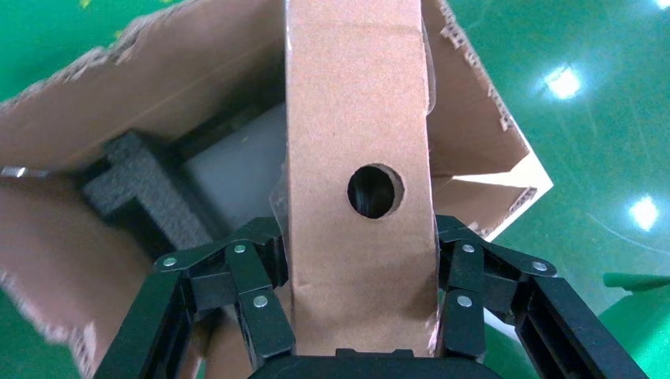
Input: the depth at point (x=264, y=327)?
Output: approximately 8 centimeters
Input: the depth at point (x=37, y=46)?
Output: approximately 41 centimeters
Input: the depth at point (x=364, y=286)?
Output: approximately 12 centimeters
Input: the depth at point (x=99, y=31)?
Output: approximately 42 centimeters
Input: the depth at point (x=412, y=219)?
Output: approximately 12 centimeters
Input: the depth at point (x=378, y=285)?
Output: approximately 12 centimeters
